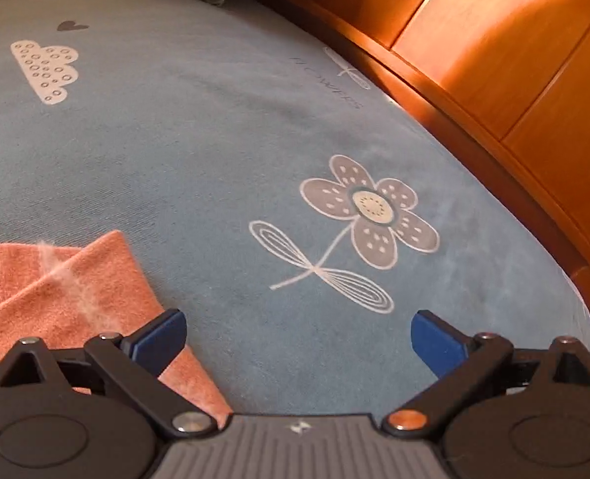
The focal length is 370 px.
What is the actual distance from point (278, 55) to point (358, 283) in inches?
15.29

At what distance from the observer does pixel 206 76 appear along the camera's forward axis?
0.370 m

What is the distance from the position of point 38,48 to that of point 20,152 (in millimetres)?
176

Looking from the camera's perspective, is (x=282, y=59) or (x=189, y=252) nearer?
(x=189, y=252)

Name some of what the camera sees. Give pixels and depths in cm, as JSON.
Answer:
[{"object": "bed", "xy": [186, 131], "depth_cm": 29.7}]

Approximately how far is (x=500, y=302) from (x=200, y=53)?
1.489ft

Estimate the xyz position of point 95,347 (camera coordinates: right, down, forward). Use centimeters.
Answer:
(-5.5, 3.0, 8.8)

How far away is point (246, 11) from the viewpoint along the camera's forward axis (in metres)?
0.591

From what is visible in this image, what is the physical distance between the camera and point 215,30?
47.1 cm

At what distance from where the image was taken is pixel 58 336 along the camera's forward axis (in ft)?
0.473

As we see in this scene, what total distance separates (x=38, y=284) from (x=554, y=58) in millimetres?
688

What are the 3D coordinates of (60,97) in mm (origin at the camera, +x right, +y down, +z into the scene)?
(-202, -120, 250)

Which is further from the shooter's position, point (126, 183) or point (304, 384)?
point (126, 183)

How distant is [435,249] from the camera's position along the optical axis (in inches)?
13.91

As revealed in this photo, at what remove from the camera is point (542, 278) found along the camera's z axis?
1.421 ft

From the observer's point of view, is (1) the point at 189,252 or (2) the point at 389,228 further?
(2) the point at 389,228

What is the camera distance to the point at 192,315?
7.86 inches

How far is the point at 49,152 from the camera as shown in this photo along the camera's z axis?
8.43 inches
